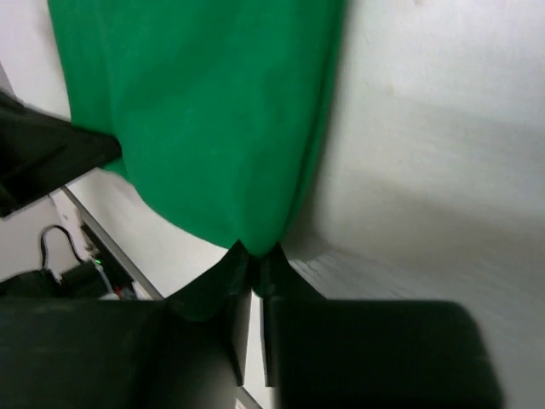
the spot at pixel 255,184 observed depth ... 5.1 in
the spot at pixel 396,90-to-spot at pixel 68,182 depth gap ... 6.8 in
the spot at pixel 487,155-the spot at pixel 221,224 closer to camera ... the spot at pixel 487,155
